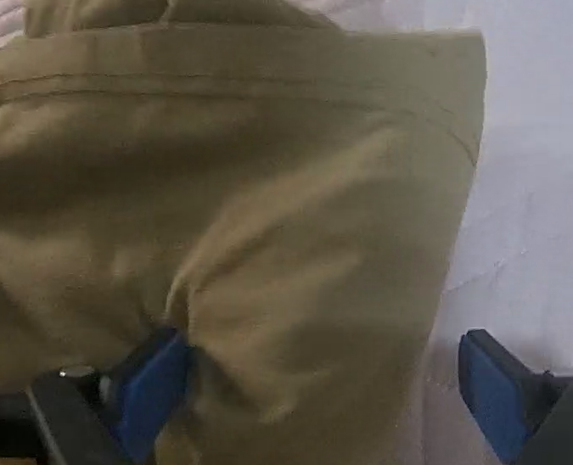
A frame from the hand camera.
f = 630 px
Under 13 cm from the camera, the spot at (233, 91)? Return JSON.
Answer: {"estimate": false}
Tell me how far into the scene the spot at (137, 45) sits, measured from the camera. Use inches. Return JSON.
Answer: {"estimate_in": 6.9}
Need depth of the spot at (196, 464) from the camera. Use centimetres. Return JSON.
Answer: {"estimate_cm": 12.8}
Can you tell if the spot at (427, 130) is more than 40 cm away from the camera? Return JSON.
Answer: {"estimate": false}
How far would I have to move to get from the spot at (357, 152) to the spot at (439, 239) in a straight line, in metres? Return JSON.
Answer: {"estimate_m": 0.031}
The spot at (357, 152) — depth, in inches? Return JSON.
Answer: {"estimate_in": 6.4}
